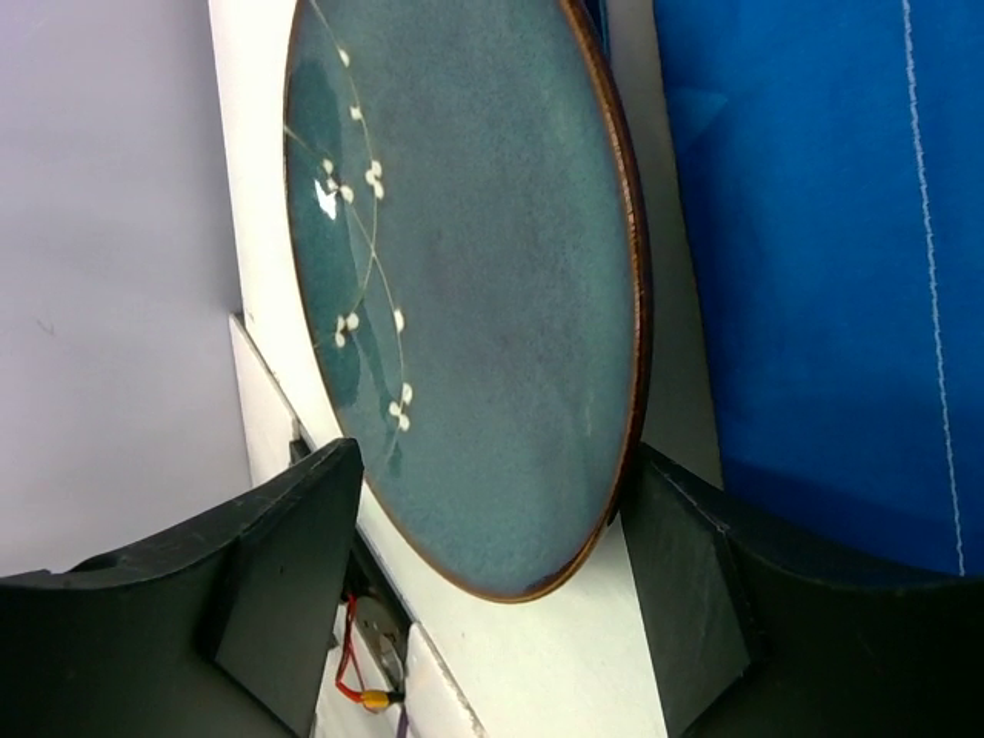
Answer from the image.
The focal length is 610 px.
Increasing the gripper's distance from the blue cloth at pixel (x=827, y=119) requires a lateral move to the left.
Left/right direction to push the blue cloth at pixel (x=827, y=119) to the plate at pixel (x=466, y=216): left.
versus the blue cloth at pixel (x=827, y=119), the plate at pixel (x=466, y=216) in camera depth: farther
